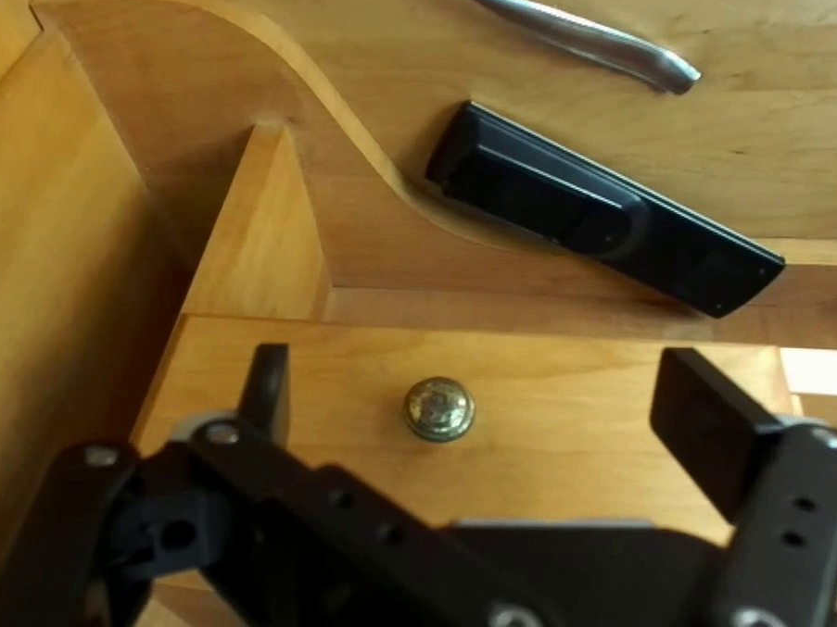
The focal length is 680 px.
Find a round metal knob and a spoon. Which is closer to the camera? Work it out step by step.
Round metal knob: at (440, 406), depth ≈ 20.7 cm
Spoon: at (597, 42), depth ≈ 30.6 cm
Comparison: 20.7 < 30.6
Closer to the camera: round metal knob
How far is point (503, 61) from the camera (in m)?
0.327
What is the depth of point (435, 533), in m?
0.086
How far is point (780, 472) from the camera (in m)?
0.099
